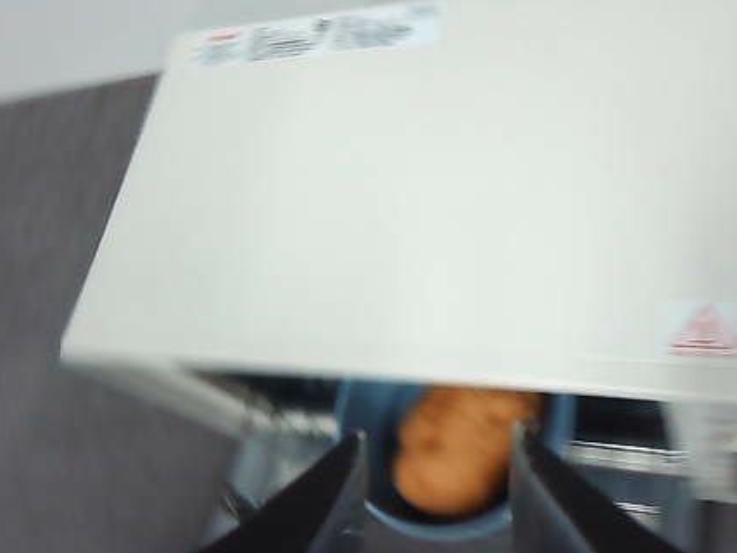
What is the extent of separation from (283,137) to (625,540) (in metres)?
0.307

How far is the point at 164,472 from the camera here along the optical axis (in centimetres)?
58.1

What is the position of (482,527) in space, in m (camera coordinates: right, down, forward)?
(0.050, 0.111, 0.338)

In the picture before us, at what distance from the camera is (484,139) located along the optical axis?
326 millimetres

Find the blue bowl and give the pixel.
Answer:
[373, 493]

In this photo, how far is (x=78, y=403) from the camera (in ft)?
2.113

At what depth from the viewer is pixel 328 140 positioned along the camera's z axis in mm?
361

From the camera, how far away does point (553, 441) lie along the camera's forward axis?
355 mm

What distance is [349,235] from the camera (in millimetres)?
332

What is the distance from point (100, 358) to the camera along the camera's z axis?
366 mm

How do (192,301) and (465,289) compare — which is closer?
(465,289)

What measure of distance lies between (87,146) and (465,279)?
1.895 feet

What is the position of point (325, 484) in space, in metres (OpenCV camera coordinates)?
(-0.006, 0.029, 0.107)

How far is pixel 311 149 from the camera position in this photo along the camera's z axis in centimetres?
36.3

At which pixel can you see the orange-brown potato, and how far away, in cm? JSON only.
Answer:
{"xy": [454, 446], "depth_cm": 34.7}

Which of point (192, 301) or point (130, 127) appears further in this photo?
point (130, 127)

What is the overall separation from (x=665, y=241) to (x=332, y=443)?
0.969 feet

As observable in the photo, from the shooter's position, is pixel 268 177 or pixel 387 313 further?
pixel 268 177

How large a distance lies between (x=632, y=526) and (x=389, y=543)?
0.420 metres
